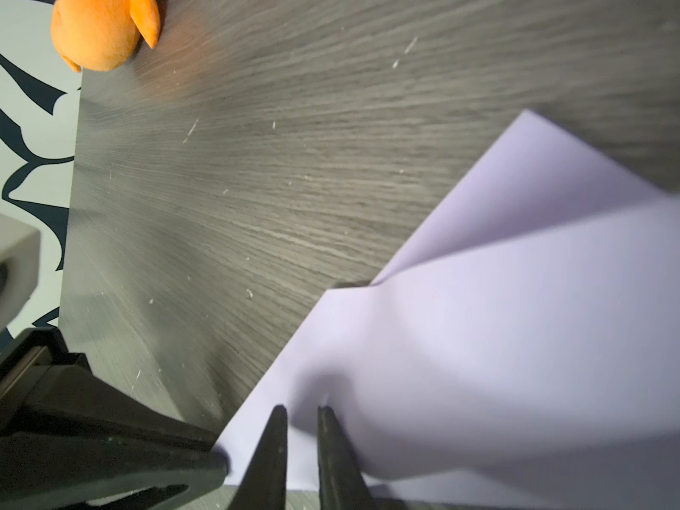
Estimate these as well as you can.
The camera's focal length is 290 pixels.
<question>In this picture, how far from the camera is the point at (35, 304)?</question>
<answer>Approximately 0.465 m.</answer>
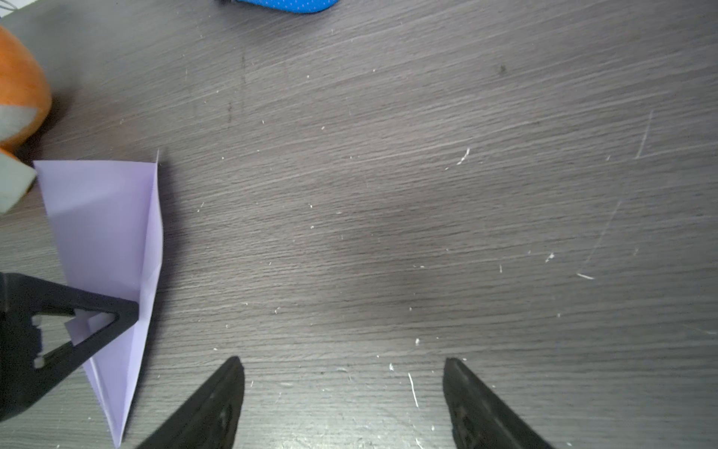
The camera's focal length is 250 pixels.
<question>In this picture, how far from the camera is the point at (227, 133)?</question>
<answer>Approximately 0.214 m.</answer>
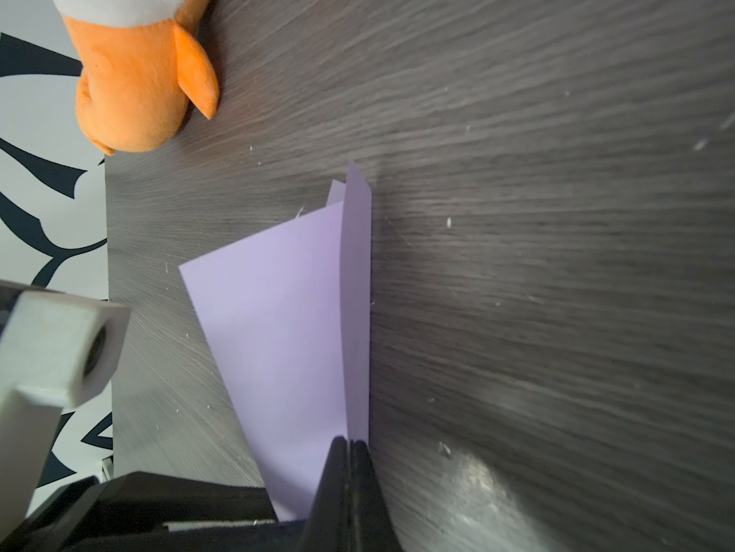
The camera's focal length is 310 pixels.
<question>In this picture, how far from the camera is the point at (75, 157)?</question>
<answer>Approximately 0.445 m.</answer>
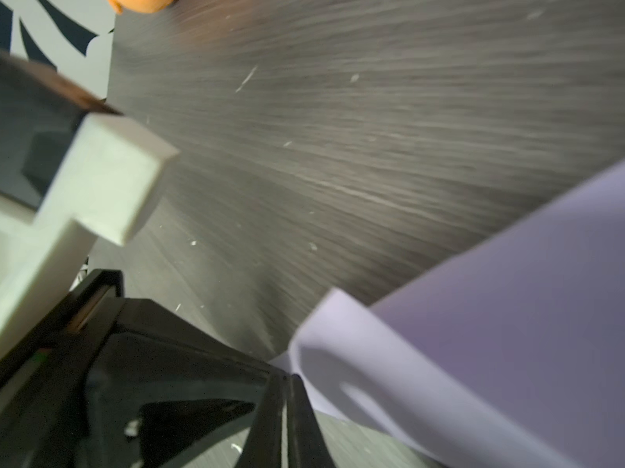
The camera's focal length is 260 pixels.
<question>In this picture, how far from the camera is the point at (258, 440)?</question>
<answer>Approximately 0.062 m.</answer>
